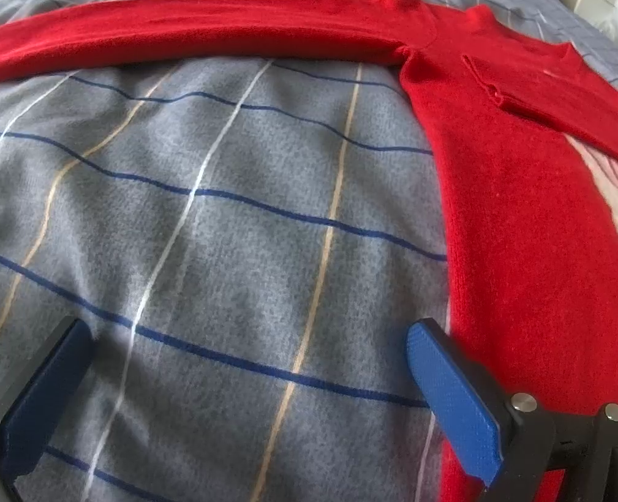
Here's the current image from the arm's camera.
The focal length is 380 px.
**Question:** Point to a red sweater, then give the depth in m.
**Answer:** (557, 236), 0.135 metres

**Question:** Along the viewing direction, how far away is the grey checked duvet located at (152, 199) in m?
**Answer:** around 0.115 metres

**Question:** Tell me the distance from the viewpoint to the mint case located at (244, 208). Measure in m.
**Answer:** not in frame

